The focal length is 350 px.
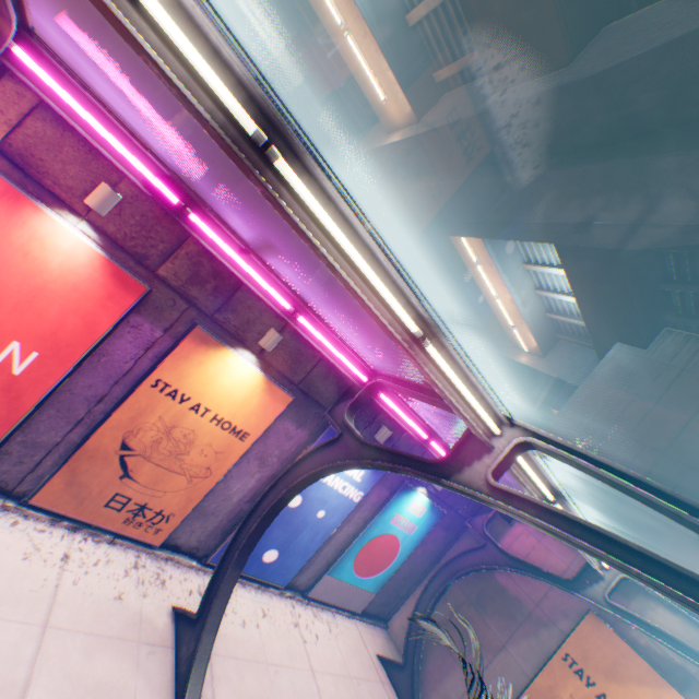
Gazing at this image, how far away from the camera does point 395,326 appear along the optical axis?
3709 mm

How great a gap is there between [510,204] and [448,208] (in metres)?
2.66

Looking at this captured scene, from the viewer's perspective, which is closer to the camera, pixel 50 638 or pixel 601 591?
pixel 50 638

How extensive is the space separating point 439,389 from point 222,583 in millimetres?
5701

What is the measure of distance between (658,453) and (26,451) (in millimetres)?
16014

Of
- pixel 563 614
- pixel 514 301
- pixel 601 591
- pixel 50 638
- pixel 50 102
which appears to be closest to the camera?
pixel 50 102

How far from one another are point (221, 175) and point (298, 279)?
7.46ft

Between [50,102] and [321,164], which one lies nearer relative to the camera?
[50,102]

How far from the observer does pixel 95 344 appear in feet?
19.4

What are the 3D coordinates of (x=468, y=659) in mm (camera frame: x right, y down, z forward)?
(3618, 9455, 10672)

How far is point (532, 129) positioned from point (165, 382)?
991 centimetres

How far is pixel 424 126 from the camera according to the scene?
449 inches

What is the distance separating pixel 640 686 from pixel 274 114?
504 inches

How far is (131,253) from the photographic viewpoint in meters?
5.81

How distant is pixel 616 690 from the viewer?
26.3ft

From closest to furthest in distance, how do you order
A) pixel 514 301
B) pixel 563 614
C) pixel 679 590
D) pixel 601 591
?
pixel 679 590 → pixel 601 591 → pixel 563 614 → pixel 514 301

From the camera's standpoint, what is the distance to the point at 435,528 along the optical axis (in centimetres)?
1213

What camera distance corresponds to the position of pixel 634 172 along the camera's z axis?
22.2 feet

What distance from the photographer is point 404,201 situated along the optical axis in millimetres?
13891

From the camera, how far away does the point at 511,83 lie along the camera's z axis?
342 inches

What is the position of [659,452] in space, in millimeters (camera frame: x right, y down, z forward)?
(9614, 3205, 10852)

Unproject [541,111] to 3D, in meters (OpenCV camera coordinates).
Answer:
(4.29, -5.31, 7.82)

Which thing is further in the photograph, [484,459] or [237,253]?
[237,253]
